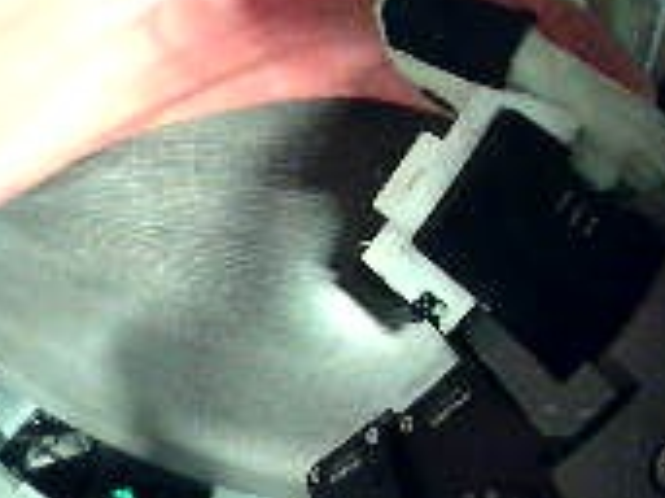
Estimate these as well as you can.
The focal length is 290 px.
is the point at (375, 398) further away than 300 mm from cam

Nope

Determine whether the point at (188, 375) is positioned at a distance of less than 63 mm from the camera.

Nope

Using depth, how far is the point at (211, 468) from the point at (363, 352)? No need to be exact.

~189 mm

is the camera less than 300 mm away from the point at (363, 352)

Yep

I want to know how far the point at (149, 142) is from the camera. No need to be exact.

~93 mm

